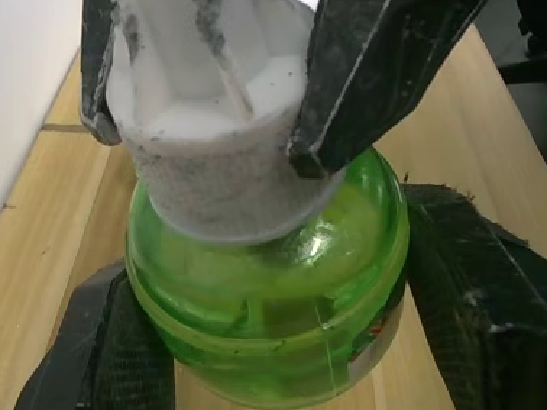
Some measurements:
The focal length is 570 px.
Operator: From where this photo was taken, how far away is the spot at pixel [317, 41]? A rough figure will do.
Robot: Close to 61 mm.
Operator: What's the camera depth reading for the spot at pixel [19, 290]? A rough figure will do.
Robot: 268 mm from the camera.
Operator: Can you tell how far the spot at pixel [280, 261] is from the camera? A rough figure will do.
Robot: The depth is 71 mm.
